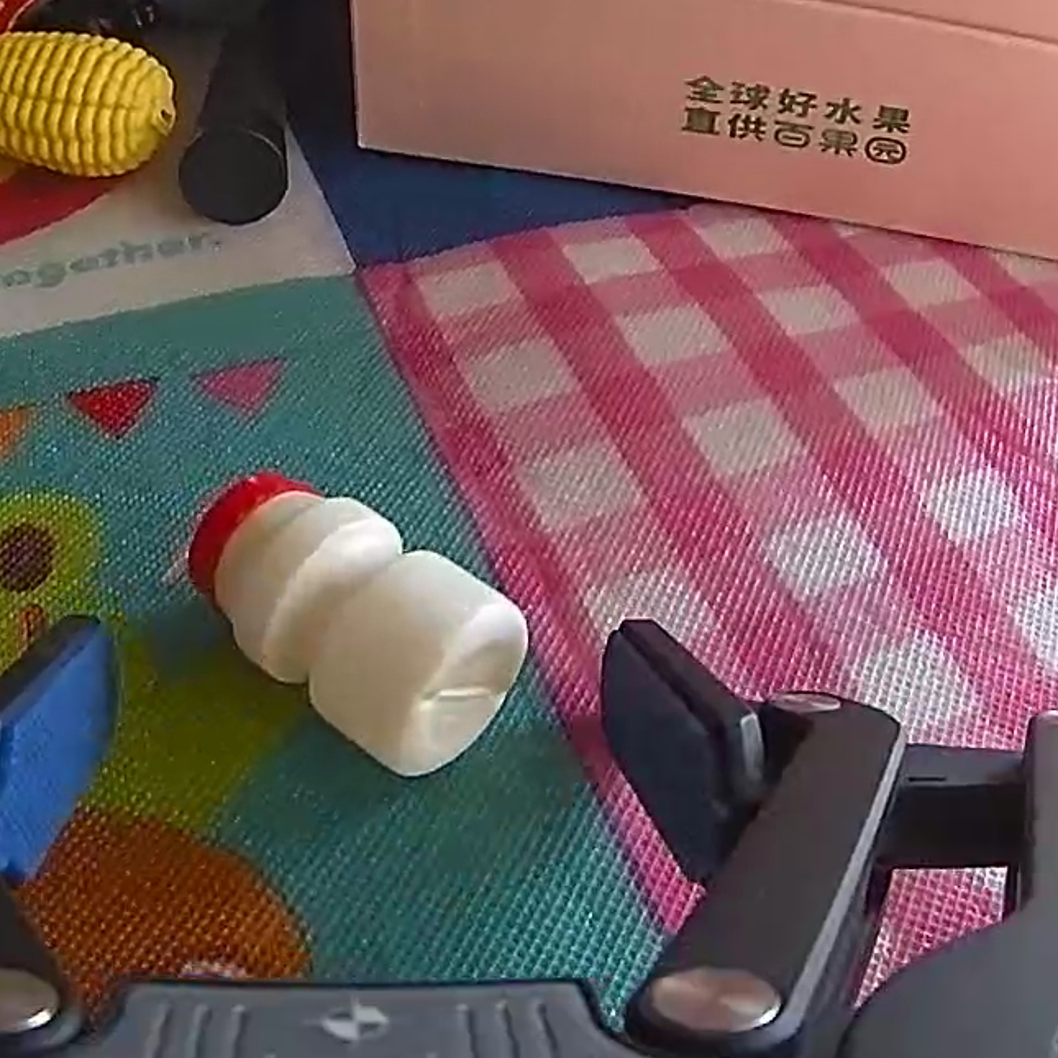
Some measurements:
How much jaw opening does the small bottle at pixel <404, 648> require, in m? That'd be about 0.023 m.
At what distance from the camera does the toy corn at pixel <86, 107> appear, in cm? Close to 26.7 cm.
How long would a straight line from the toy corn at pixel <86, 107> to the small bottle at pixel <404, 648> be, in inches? Around 6.5 in, point to point.
